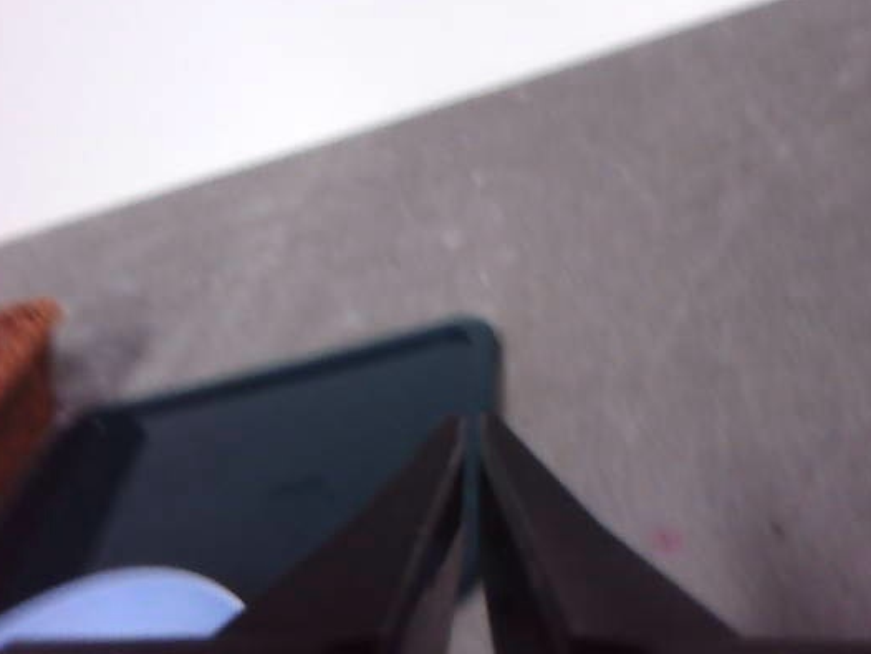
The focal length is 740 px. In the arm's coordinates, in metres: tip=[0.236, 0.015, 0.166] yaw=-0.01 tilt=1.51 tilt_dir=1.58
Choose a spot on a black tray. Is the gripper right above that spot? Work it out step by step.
Black tray: pixel (254, 464)
Where the gripper would land: below the image
Gap right in the image ≈ -0.156 m
Gap up in the image ≈ 0.186 m
Image right, in the arm's axes = (cos(yaw), sin(yaw)) = (cos(-0.01), sin(-0.01)) = (1.000, -0.010)
Image up, in the arm's axes = (-sin(yaw), cos(yaw)) = (0.010, 1.000)
Move = gap right × image right + gap up × image up = -0.156 × (1.000, -0.010) + 0.186 × (0.010, 1.000) = (-0.154, 0.188) m
New position = tip + move = (0.236, 0.015) + (-0.154, 0.188) = (0.082, 0.203) m
Distance to move = √((-0.154)² + 0.188²) = 0.243 m
Lined up (within 0.02 m)? 0.243 ≥ 0.02, so no
